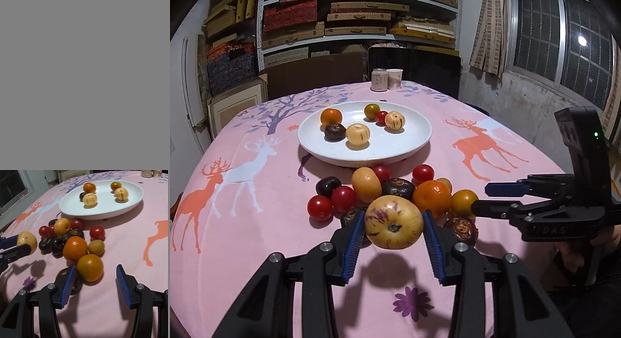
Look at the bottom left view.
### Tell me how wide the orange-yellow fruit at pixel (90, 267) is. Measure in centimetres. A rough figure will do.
4 centimetres

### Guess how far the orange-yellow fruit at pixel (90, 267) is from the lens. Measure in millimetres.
131 millimetres

